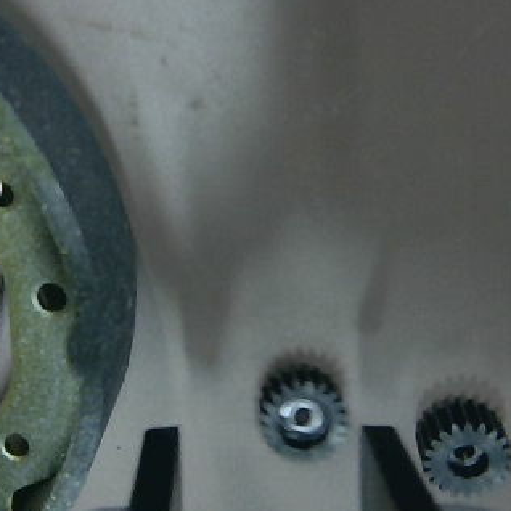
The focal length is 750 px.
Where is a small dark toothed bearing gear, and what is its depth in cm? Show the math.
Position in the image: (301, 410)
Edge pixels: (259, 411), (346, 411)
Apparent size = 346 - 259 = 87 px
Real size ≈ 2.2 cm
Distance = focal length · real size / apparent size = 750 · 2.2 / 87 = 19.0 cm
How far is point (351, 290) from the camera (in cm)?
17.9
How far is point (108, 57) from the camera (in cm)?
16.6
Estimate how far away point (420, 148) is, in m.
0.167
